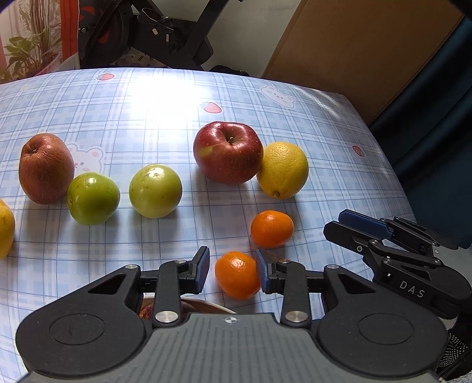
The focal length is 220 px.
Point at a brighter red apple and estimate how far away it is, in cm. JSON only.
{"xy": [228, 152], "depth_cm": 18.8}
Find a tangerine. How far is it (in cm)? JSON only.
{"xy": [235, 270], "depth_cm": 16.1}
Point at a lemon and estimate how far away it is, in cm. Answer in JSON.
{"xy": [282, 174], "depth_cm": 20.9}
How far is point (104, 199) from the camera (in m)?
0.16
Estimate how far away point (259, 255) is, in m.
0.13
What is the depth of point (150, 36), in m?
0.74
